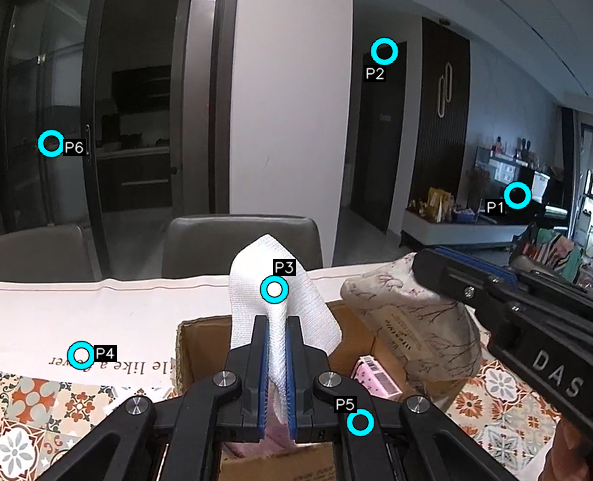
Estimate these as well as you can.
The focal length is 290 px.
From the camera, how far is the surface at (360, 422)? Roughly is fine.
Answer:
It's about 6cm away.
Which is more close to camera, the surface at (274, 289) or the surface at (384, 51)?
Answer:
The surface at (274, 289) is closer.
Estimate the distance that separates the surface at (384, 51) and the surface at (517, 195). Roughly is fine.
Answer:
Just about 238cm.
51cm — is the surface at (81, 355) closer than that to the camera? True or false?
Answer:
True.
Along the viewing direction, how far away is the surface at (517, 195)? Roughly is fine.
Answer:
It's 281cm away.
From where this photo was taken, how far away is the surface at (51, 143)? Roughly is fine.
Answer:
Close to 104cm.
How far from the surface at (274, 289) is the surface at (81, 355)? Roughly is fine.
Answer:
Roughly 41cm.
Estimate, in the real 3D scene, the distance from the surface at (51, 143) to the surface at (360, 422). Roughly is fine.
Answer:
Estimated: 174cm.
